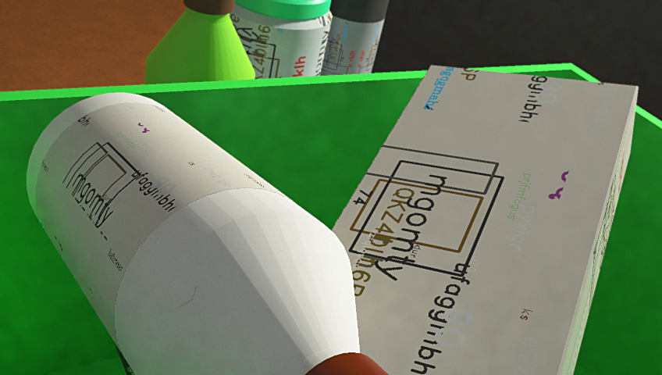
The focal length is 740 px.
Which is closer: the spot at pixel column 617, row 68, the spot at pixel column 237, row 233?
The spot at pixel column 237, row 233

Between the spot at pixel column 243, row 74 and the spot at pixel column 13, row 32, what's closest to the camera?
The spot at pixel column 243, row 74

What's the depth to the spot at pixel column 304, row 136? I need it in inches.
15.3 inches

Estimate the camera's range to the spot at pixel column 10, row 262. I need it in inches.
13.6 inches

Let me know the depth of the spot at pixel column 635, row 343. I need it in inches.
17.6 inches

What's the as-the-crow-flies distance from the spot at pixel column 304, row 136 to the spot at pixel column 243, row 74? I need it in inches.
3.5 inches

